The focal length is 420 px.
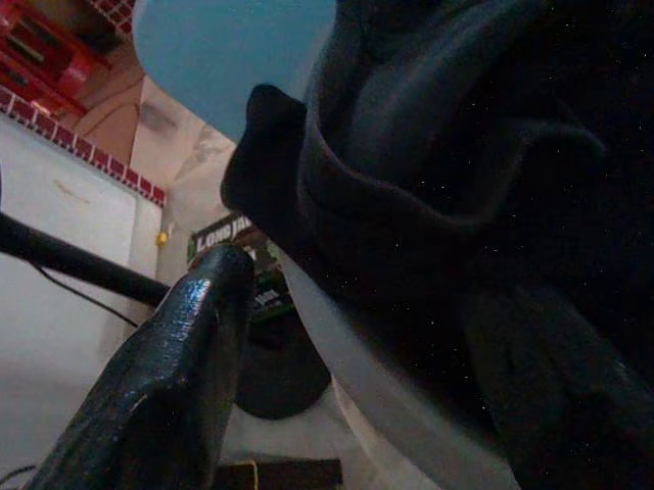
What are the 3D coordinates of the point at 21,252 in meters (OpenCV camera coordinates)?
(-0.345, 0.006, 0.461)

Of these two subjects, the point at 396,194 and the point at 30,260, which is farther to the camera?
the point at 30,260

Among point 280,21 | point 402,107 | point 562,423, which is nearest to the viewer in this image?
point 562,423

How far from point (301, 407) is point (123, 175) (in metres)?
0.802

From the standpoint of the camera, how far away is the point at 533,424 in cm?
6.5

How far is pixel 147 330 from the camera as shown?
65 mm

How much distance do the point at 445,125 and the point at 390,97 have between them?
1.8 centimetres

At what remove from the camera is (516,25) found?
0.099 m

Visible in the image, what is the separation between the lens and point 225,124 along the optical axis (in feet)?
0.989

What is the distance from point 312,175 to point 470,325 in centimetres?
4.7

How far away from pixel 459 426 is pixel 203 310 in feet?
0.234

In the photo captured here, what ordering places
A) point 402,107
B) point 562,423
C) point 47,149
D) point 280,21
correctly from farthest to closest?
1. point 47,149
2. point 280,21
3. point 402,107
4. point 562,423

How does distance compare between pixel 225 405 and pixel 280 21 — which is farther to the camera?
pixel 280 21

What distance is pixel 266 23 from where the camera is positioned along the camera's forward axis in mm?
272

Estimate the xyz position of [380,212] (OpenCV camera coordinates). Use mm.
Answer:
(10, -7, 86)

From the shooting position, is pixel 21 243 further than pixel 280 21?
Yes

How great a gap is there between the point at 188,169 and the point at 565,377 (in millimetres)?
1276

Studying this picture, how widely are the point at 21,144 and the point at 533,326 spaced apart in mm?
1160

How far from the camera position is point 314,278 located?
0.436 ft

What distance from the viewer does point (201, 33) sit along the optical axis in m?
0.267

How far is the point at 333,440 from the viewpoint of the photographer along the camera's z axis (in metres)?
0.736

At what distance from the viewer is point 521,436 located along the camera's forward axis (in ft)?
0.222

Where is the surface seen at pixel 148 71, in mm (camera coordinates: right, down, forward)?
(-119, -116, 271)
